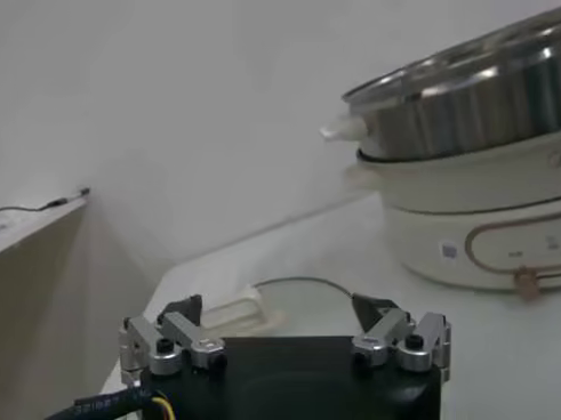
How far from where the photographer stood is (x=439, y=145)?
33.3 cm

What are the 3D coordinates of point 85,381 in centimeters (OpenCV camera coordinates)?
(-47.7, 41.9, 87.8)

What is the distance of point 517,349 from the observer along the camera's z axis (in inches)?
12.14

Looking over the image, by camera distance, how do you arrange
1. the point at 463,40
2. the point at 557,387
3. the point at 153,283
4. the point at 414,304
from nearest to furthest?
the point at 557,387, the point at 414,304, the point at 463,40, the point at 153,283

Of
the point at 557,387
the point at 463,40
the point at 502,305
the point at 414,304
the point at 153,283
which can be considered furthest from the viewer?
the point at 153,283

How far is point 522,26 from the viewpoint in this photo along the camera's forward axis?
484 millimetres

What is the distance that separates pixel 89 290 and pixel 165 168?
1.099ft

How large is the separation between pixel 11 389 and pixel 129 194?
60.3cm

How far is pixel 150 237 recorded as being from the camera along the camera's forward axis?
2.584 ft

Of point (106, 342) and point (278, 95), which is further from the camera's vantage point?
point (106, 342)

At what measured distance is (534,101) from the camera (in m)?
0.288

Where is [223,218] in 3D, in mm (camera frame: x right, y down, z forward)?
(-121, 18, 783)

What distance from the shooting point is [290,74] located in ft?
2.325

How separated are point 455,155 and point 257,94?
47.0cm

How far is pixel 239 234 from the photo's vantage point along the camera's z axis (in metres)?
0.793

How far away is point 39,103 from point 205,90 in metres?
0.328

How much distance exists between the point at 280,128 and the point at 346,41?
19.7 cm

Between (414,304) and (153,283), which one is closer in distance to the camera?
(414,304)

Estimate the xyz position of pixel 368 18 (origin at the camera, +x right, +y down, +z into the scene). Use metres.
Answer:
(0.157, -0.344, 0.686)

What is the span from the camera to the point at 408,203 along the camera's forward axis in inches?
15.45

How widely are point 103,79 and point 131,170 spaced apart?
181mm

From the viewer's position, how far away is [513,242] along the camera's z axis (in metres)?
0.333

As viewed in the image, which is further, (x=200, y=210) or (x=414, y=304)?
(x=200, y=210)
